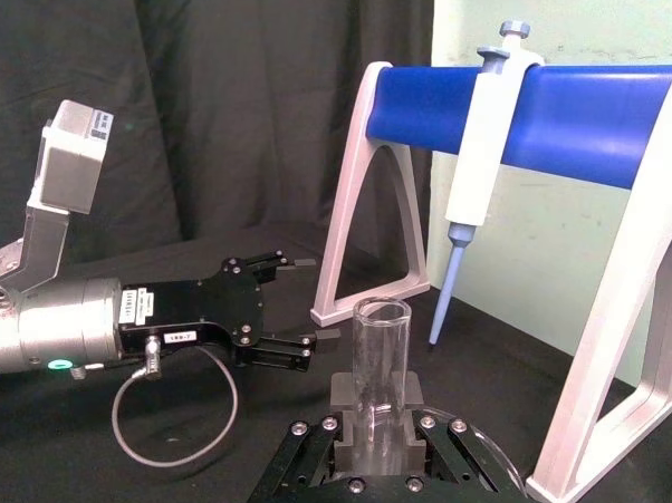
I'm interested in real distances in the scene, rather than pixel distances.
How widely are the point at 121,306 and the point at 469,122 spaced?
26.8 centimetres

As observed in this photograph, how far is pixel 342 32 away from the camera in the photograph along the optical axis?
29.07 inches

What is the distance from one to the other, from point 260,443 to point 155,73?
53.1 centimetres

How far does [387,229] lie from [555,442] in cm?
66.3

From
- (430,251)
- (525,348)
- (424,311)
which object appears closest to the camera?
(525,348)

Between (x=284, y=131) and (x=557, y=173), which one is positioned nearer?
(x=557, y=173)

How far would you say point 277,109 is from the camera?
0.738 metres

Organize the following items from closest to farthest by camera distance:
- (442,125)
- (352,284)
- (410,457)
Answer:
(410,457) → (442,125) → (352,284)

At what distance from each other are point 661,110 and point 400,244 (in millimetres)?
690

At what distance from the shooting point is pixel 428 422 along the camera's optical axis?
0.139 metres

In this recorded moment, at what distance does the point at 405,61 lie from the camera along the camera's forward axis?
0.785m

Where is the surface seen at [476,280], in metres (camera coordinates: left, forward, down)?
(-0.291, 0.907, 0.060)

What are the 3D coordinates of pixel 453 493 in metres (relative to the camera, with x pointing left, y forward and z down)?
(-0.026, 0.096, 0.053)

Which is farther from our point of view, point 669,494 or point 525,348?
point 525,348

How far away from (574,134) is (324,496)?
26.6cm

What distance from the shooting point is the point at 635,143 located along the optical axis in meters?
0.245

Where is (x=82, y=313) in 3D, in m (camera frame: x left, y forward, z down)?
(0.161, 0.279, 0.040)

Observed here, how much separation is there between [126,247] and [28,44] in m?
0.293

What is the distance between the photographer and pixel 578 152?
0.889ft

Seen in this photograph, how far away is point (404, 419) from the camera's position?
0.464ft

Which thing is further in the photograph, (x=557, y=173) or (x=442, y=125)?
(x=442, y=125)

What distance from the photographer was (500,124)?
0.293 m

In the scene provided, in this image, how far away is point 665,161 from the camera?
0.742ft
